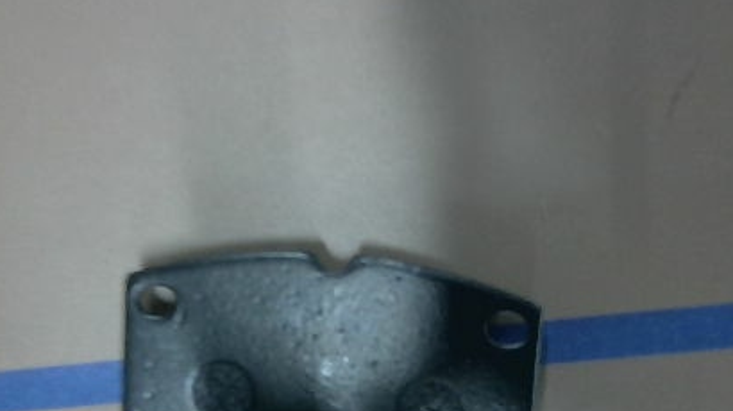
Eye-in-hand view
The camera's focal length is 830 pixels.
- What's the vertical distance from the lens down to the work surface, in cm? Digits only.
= 18.5
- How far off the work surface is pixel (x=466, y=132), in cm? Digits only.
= 0.0
